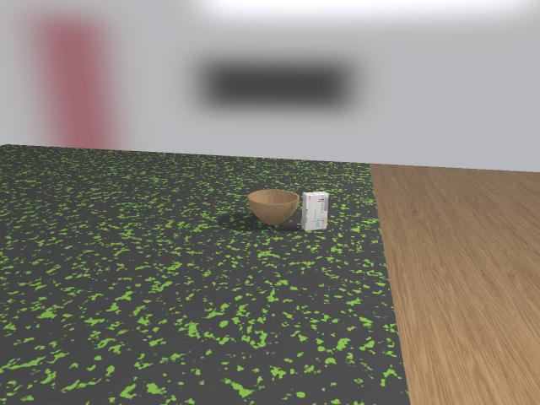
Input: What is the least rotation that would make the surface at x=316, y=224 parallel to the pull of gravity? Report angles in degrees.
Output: 0
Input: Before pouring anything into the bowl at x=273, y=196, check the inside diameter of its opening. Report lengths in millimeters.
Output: 75
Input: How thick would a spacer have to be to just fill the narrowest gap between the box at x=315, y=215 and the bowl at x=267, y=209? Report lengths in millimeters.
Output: 10
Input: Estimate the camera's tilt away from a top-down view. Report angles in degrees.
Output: 72
